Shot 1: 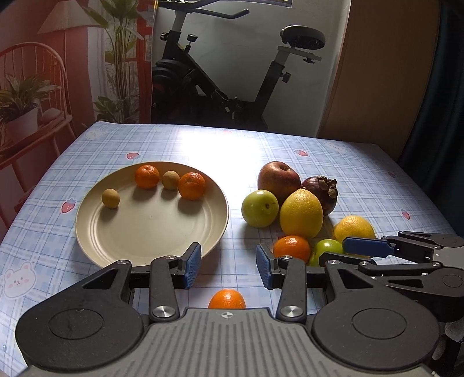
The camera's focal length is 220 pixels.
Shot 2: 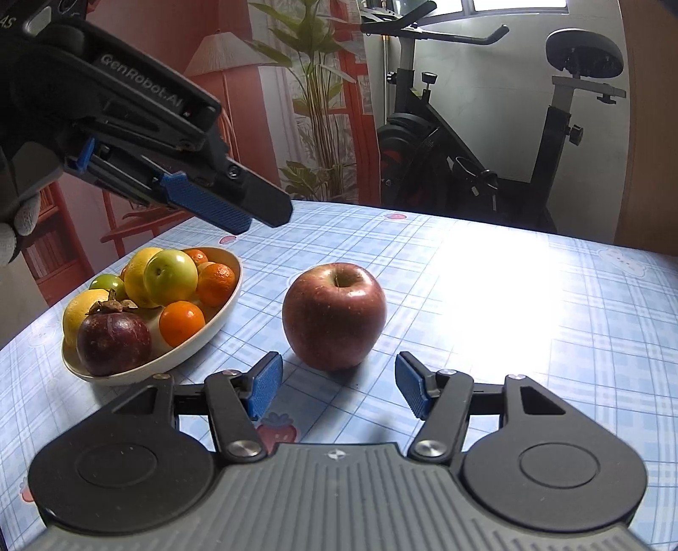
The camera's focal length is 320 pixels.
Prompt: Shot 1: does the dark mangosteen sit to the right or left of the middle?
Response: right

